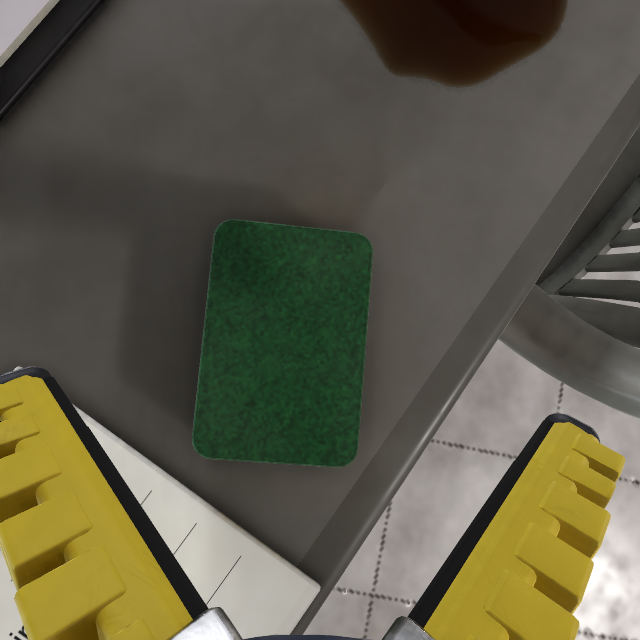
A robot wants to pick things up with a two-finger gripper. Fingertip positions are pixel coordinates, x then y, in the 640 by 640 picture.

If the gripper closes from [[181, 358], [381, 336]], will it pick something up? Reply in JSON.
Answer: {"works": true}

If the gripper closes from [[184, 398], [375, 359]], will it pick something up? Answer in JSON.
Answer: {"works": true}

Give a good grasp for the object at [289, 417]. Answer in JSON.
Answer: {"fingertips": [[184, 334], [381, 351]]}

